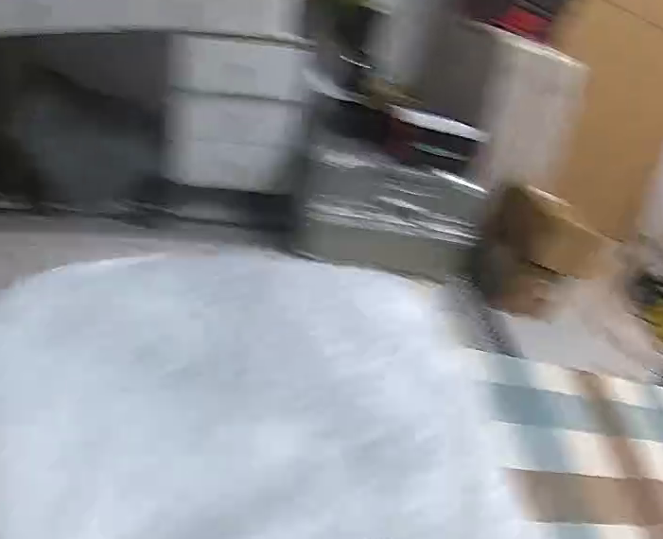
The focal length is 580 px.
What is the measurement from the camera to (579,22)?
6.472ft

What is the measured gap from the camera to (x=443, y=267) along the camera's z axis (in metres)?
1.56

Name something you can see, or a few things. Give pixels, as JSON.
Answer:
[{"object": "light grey sweatshirt", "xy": [202, 479]}, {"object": "checked rug", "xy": [637, 479]}]

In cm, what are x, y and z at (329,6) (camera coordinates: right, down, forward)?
(3.9, -78.4, 163.0)

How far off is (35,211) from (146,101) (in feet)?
1.37

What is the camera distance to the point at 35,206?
1445 millimetres

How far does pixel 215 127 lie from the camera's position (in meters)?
1.48

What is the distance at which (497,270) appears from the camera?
1.63 metres

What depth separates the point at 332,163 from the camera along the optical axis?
138.4 cm

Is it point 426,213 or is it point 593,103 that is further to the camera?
point 593,103

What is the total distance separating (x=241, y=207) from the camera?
1.61 metres

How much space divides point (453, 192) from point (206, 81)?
0.66 meters

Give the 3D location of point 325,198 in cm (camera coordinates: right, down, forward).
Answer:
(-0.9, -17.2, 141.8)

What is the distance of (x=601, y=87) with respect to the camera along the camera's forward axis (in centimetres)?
213.0

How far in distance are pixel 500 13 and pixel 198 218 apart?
1.09 metres

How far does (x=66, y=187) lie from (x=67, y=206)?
5.6 cm

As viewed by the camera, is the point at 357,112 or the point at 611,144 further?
the point at 611,144
